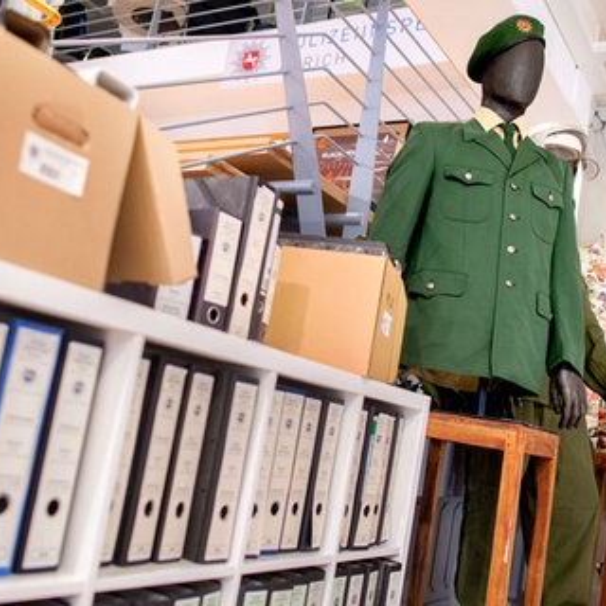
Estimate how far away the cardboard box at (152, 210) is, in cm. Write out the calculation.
Opposite edges: (140, 115), (128, 282)
True size ≈ 20.4 cm
Size in pixels = √((140 − 128)² + (282 − 115)²) = 167 px
Focal length ≈ 850 px
Depth = focal length × true size ÷ size in pixels = 850 × 20.4 ÷ 167 = 103.8 cm
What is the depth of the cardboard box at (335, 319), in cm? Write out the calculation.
Opposite edges: (369, 241), (346, 371)
True size ≈ 24.8 cm
Size in pixels = √((369 − 346)² + (371 − 241)²) = 132 px
Depth = focal length × true size ÷ size in pixels = 850 × 24.8 ÷ 132 = 159.7 cm
